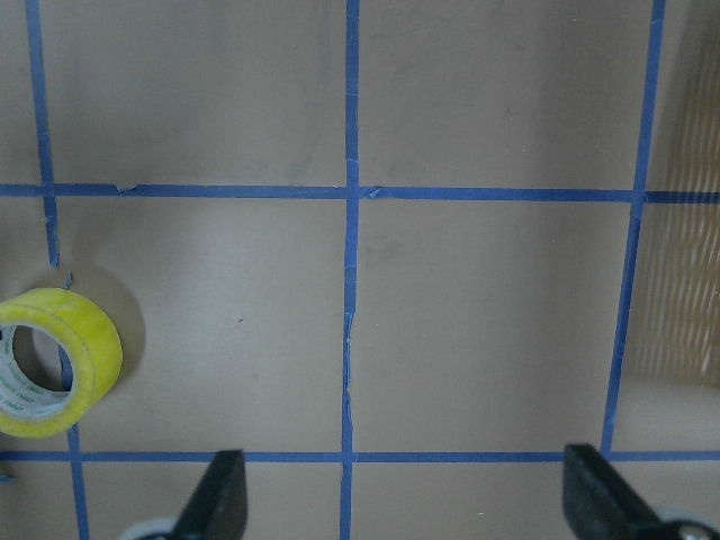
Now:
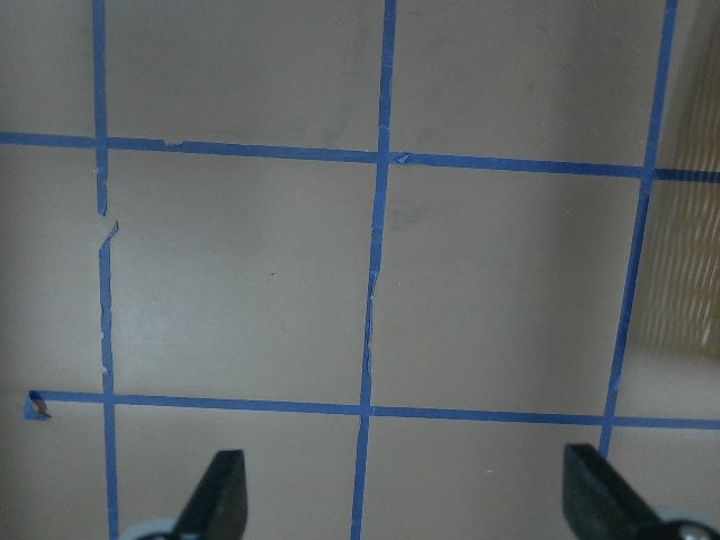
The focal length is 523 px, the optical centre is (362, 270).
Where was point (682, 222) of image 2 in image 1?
[676, 246]
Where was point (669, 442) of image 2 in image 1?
[670, 475]
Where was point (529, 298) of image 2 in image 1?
[516, 334]
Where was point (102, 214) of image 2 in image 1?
[55, 266]
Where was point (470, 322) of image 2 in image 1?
[455, 361]
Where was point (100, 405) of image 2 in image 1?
[67, 463]
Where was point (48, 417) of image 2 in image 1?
[13, 478]
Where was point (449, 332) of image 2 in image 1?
[432, 372]
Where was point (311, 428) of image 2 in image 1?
[291, 478]
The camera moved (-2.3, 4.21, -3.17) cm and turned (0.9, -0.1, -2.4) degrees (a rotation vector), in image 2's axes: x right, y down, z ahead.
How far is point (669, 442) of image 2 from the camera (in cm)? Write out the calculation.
Same point in image 1: (670, 475)
Lens distortion: small
Without the rotation = (670, 475) rotated by (-0.9, 0.1, 2.4) degrees = (664, 498)
Disparity in y = 498 - 442 = 56 px
Pixels from centre = 498 - 270 = 228 px
Depth = (focal length * move down - pixels from centre * move ahead) / disparity = (523 * 4.21 - 228 * (-3.17)) / 56 = (2201.83 - (-722.76)) / 56 = 2924.59 / 56 = 52.2 cm
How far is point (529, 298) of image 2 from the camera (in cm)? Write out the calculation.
Same point in image 1: (516, 334)
Lens distortion: small
Without the rotation = (516, 334) rotated by (-0.9, 0.1, 2.4) degrees = (514, 349)
Disparity in y = 349 - 298 = 51 px
Pixels from centre = 349 - 270 = 79 px
Depth = (focal length * move down - pixels from centre * move ahead) / disparity = (523 * 4.21 - 79 * (-3.17)) / 51 = (2201.83 - (-250.43)) / 51 = 2452.26 / 51 = 48.1 cm
